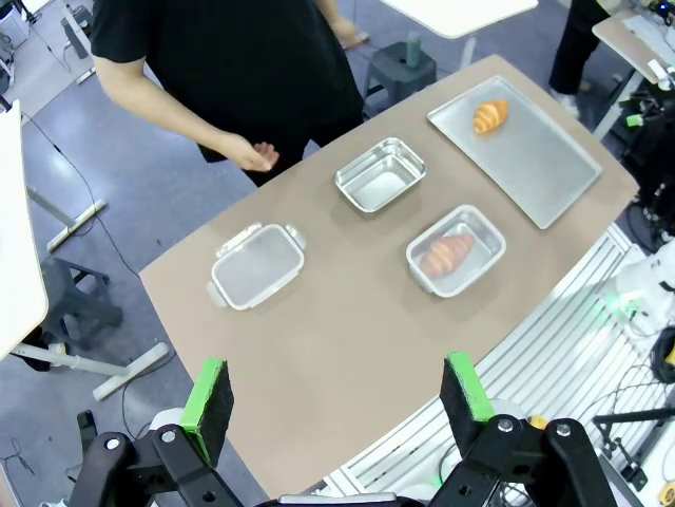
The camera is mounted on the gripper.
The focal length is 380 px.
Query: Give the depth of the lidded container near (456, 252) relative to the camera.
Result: Estimated at 780 mm.
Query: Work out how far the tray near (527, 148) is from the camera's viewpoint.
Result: I'd estimate 875 mm.
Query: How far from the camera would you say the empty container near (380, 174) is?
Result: Roughly 871 mm from the viewpoint.
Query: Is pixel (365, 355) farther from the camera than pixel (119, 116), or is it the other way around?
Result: The farther one is pixel (119, 116).
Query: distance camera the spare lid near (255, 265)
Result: Looks like 800 mm.
